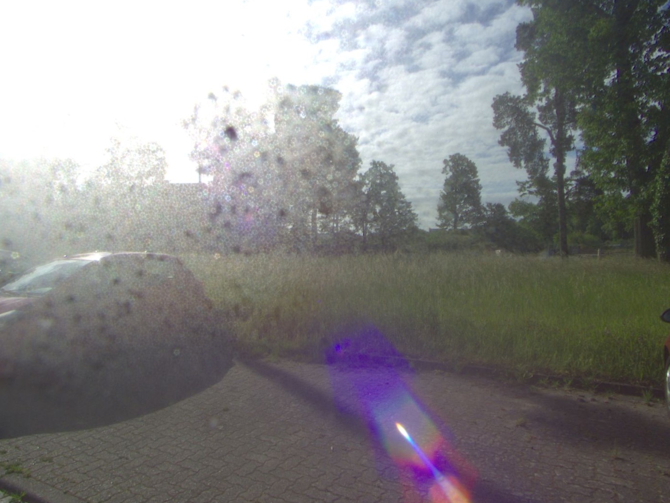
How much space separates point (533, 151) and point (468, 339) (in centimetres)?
4104

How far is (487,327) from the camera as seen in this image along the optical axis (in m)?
6.37

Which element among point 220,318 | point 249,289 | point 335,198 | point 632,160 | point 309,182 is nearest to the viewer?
point 220,318

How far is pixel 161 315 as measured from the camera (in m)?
6.74

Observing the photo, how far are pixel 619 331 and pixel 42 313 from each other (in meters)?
6.97

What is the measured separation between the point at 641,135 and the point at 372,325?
69.8ft

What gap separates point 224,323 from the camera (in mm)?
8045

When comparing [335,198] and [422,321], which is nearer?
[422,321]

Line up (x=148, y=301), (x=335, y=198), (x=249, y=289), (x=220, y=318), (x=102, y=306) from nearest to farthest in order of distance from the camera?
(x=102, y=306), (x=148, y=301), (x=220, y=318), (x=249, y=289), (x=335, y=198)

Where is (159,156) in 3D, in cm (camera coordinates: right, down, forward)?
(-2709, -1409, 7065)

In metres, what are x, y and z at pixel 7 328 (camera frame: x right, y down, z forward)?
(-3.57, 0.81, 4.84)

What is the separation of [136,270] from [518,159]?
42.9 meters

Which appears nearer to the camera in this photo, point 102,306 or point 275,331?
point 102,306

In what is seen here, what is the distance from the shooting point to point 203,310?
771 cm

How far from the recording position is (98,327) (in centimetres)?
578

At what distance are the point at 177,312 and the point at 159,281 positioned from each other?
1.52 metres

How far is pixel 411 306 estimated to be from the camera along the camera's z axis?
7759 mm

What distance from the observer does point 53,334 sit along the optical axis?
525cm

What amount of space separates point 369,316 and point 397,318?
436mm

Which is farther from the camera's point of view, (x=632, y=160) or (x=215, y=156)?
(x=215, y=156)

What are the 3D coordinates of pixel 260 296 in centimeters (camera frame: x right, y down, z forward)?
(-138, 80, 868)

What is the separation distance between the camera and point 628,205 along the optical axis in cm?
2418

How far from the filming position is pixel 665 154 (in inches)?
938
